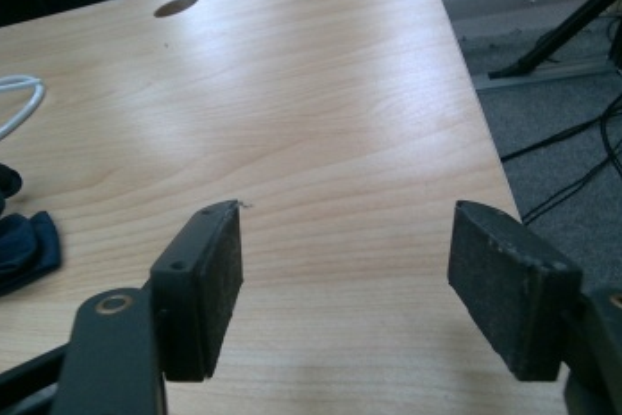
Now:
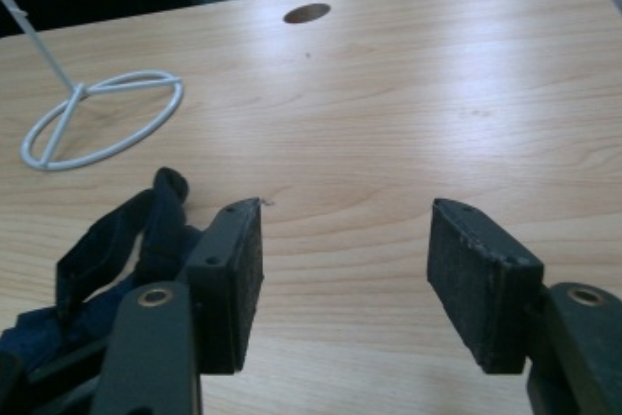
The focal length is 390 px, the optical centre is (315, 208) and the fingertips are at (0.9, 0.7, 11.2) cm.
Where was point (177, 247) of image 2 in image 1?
out of view
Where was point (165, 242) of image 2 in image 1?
out of view
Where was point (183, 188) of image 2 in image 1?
[12, 181]
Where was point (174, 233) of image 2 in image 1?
out of view
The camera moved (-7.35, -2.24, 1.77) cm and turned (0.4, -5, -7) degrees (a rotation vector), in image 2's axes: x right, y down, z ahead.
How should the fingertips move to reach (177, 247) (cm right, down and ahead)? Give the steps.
Same point in image 1: out of view, so can't triangulate
Estimated depth ~ 17.1 cm
Right of the camera = (x - centre x) * depth / focal length = (177 - 315) * 17.1 / 390 = -6.1 cm
Down from the camera = (y - centre y) * depth / focal length = (247 - 208) * 17.1 / 390 = 1.7 cm
From the fingertips = (right, down, depth) - fingertips = (-6.1, 1.7, 17.1) - (0.9, 0.7, 11.2) = (-7.0, 1.0, 5.9) cm
If I closed now, would that point be between the fingertips? no
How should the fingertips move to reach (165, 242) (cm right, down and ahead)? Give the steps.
Same point in image 1: out of view, so can't triangulate
Estimated depth ~ 16.7 cm
Right of the camera = (x - centre x) * depth / focal length = (165 - 315) * 16.7 / 390 = -6.4 cm
Down from the camera = (y - centre y) * depth / focal length = (242 - 208) * 16.7 / 390 = 1.5 cm
From the fingertips = (right, down, depth) - fingertips = (-6.4, 1.5, 16.7) - (0.9, 0.7, 11.2) = (-7.3, 0.8, 5.5) cm
If I closed now, would that point be between the fingertips? no
